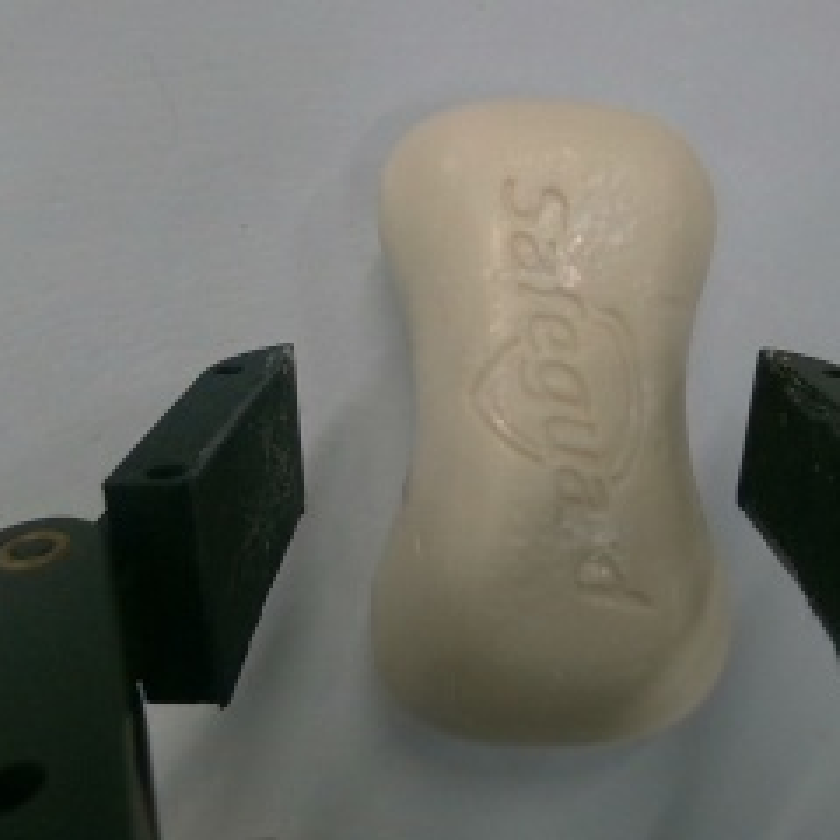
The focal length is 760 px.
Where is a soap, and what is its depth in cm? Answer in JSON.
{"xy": [551, 600], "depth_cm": 10.1}
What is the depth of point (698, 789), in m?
0.127
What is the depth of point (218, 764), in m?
0.120
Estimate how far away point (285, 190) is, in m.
0.133
